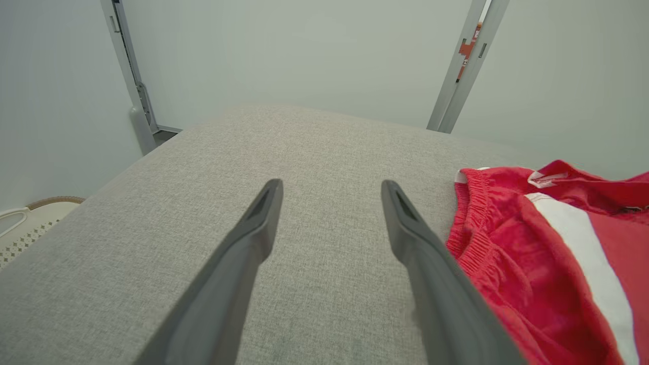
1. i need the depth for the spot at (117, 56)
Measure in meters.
That's 0.584 meters.
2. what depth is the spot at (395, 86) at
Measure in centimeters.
Roughly 70.8 centimeters from the viewpoint.
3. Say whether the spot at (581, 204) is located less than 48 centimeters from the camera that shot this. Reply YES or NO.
YES
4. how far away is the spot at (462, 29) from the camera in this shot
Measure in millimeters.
Somewhere near 602 millimeters.
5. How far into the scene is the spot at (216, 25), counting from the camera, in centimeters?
About 70.1 centimeters from the camera.
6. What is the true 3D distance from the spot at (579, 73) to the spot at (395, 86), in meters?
Best guess: 0.458 meters.
